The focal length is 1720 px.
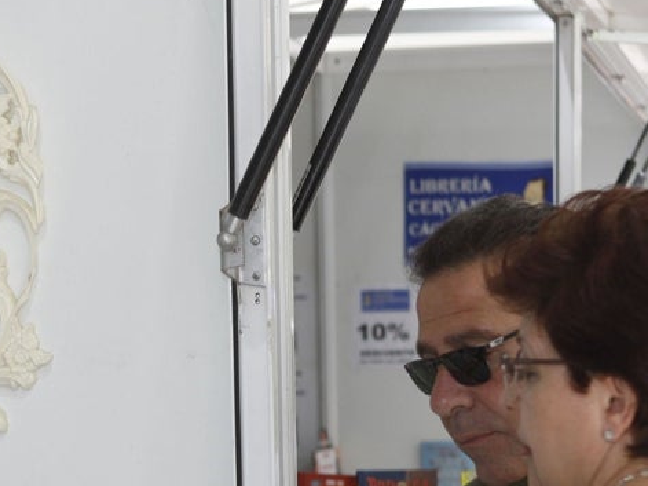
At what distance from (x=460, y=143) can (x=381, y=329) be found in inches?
36.4

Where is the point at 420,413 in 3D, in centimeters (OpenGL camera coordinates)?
(44, -78, -787)

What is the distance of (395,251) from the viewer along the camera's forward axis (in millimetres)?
8012

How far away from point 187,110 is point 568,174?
9.91ft

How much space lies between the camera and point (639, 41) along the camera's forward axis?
618cm

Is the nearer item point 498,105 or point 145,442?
point 145,442

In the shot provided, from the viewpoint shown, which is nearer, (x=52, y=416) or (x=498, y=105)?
(x=52, y=416)

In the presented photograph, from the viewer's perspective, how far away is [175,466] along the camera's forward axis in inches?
93.5

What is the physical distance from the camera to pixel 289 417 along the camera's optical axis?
2451 mm

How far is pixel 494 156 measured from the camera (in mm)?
7816

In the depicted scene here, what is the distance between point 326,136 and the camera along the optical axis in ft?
8.39

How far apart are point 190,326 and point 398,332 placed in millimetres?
5637

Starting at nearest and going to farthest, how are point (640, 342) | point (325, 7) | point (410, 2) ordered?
1. point (640, 342)
2. point (325, 7)
3. point (410, 2)

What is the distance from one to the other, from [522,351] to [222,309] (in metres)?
0.67

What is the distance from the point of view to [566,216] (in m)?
1.85

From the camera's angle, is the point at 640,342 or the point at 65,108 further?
the point at 65,108

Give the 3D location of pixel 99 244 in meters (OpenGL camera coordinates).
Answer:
(-0.32, 0.00, -2.42)

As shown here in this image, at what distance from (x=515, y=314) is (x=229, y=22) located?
0.57 metres

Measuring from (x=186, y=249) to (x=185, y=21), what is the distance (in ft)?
1.05

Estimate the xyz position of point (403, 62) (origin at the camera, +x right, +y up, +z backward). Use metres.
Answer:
(0.36, 0.82, -7.97)

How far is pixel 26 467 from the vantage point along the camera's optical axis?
240 cm

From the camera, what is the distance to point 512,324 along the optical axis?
2.45 m

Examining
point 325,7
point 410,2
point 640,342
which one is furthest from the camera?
point 410,2
